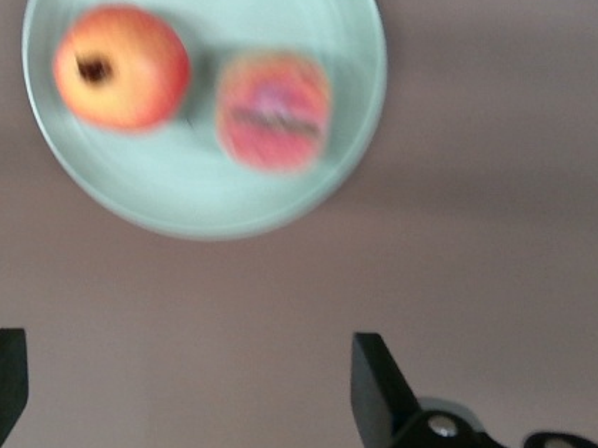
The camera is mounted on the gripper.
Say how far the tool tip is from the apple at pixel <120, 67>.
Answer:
7 in.
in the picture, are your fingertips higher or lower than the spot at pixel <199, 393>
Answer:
Higher.
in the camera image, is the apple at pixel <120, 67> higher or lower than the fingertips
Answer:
Higher.
